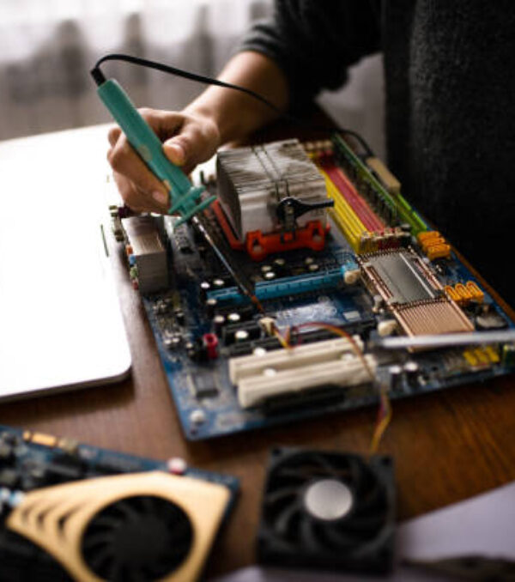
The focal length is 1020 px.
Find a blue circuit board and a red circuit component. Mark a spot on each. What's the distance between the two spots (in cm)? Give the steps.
Blue circuit board: at (293, 310), depth ≈ 67.0 cm
Red circuit component: at (273, 239), depth ≈ 71.4 cm
Difference across the image ≈ 5.0 cm
Depth difference = 71.4 - 67.0 = 4.4 cm
Total distance = √(difference across the image² + depth difference²) = √(5.0² + 4.4²) = 6.7 cm
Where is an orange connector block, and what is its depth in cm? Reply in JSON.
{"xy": [465, 293], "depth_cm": 66.6}
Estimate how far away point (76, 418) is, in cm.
61.1
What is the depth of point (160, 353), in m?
0.642
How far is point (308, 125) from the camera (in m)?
0.916
